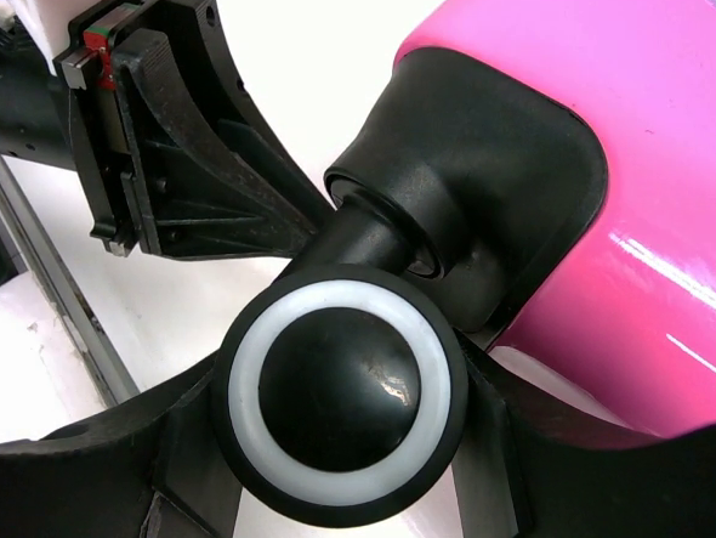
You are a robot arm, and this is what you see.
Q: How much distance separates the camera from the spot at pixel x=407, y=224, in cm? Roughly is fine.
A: 12 cm
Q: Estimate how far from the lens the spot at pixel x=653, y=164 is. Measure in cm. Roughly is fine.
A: 10 cm
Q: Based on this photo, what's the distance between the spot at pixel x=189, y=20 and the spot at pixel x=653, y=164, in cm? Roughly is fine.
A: 17 cm
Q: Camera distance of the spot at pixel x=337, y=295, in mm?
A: 99 mm
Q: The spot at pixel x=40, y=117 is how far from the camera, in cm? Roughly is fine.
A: 19 cm
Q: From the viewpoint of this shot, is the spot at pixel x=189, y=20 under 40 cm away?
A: yes
